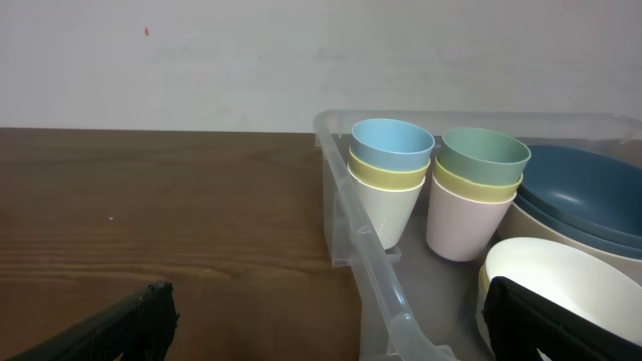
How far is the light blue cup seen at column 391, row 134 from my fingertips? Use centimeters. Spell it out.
twenty-five centimetres
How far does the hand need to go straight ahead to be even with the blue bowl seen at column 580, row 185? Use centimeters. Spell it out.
twenty-seven centimetres
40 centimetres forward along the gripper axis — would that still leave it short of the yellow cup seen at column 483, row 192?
no
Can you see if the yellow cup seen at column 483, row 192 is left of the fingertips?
no
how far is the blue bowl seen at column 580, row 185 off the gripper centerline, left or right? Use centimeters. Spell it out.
thirty-one centimetres right
